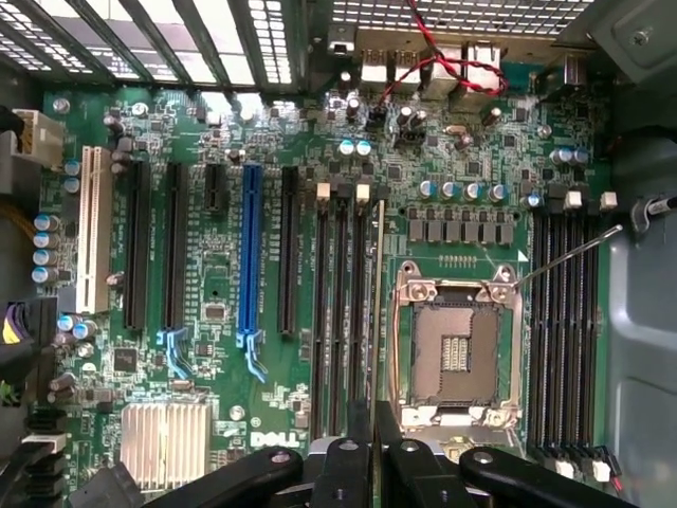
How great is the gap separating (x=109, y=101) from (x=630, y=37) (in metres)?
0.258

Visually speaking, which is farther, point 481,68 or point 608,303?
point 608,303

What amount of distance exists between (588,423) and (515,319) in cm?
7.4

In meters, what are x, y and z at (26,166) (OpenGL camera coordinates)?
(-0.165, 0.049, -0.218)

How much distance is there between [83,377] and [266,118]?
175 mm

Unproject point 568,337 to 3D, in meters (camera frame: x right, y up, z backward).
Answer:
(0.133, -0.045, -0.237)

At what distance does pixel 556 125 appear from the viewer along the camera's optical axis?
242 mm

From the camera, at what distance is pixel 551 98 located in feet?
0.781

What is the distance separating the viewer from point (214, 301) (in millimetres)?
231

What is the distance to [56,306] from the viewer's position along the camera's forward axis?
224mm

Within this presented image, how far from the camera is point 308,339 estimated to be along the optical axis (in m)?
0.233

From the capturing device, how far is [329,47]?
0.686 ft

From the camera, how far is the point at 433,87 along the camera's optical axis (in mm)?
222

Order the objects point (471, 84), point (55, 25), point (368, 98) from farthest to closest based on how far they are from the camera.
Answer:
1. point (368, 98)
2. point (471, 84)
3. point (55, 25)

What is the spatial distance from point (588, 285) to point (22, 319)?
29.7 cm

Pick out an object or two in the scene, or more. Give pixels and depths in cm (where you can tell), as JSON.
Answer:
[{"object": "ram", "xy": [376, 313]}, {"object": "CPU socket", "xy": [454, 349], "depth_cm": 23.7}]

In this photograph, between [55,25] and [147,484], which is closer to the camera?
[55,25]

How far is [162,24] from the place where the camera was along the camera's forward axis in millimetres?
170
